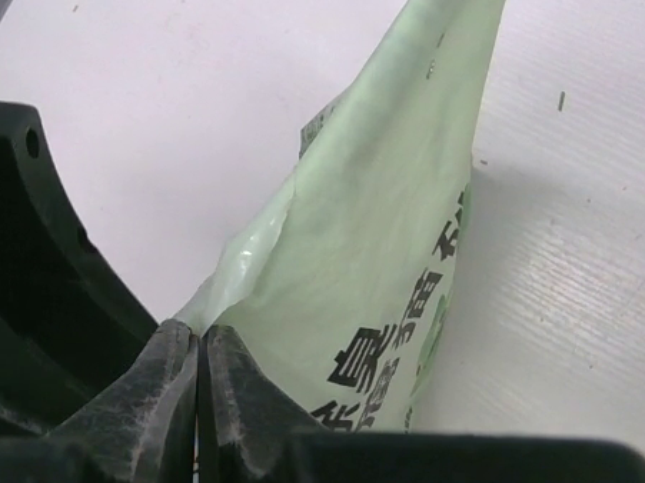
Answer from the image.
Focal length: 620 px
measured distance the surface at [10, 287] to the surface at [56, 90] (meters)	0.390
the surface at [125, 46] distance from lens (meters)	0.477
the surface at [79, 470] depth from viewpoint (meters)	0.036
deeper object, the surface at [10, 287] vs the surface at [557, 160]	surface at [557, 160]
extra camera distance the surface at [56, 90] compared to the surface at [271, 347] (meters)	0.346
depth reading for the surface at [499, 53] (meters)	0.389
